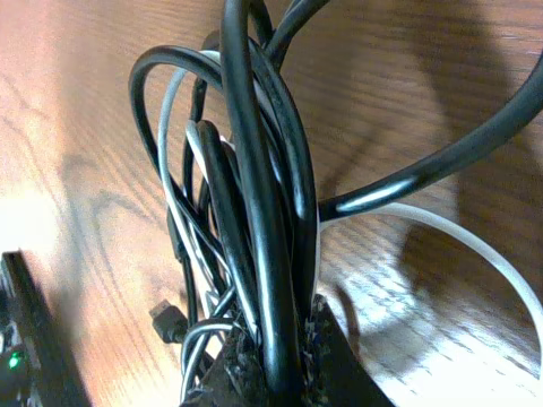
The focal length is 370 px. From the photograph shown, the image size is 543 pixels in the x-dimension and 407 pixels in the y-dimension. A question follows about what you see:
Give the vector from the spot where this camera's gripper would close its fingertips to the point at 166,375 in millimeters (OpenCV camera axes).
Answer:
(-63, 68, 122)

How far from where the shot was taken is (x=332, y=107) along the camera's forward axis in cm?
13.3

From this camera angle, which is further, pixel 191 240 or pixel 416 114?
pixel 191 240

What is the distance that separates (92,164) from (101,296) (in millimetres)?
107

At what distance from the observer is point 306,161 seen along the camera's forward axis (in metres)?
0.08

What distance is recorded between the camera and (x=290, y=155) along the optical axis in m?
0.08

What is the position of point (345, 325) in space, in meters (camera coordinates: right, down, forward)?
(0.026, 0.043, 0.129)

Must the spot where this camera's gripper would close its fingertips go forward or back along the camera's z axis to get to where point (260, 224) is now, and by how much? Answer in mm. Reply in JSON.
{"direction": "back", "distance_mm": 29}

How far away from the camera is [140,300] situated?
241 mm

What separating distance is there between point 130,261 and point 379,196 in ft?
0.70

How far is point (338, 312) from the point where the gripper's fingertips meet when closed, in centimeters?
4.3

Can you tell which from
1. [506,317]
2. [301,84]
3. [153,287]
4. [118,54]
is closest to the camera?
[506,317]

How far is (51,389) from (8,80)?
45.3 centimetres

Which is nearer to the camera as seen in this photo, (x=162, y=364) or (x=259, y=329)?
(x=259, y=329)

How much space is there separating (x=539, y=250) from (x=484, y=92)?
0.142 ft

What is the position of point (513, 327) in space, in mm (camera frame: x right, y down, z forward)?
(62, 32, 93)

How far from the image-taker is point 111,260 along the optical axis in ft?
0.90

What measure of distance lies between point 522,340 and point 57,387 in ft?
1.22

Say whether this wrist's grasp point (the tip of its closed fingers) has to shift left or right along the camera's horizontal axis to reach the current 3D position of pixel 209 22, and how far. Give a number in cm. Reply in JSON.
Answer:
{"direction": "left", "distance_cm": 3.2}

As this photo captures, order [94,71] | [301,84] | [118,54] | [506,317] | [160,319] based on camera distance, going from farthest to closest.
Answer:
[94,71] > [118,54] > [160,319] > [301,84] > [506,317]

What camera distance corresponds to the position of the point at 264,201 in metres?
0.07

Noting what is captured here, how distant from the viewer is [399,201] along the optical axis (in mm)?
115

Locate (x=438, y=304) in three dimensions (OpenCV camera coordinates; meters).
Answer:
(0.049, 0.030, 0.106)

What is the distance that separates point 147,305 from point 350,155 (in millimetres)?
172

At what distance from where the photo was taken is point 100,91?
290 millimetres

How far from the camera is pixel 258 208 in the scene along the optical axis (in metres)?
0.07

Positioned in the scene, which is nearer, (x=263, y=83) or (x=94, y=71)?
(x=263, y=83)
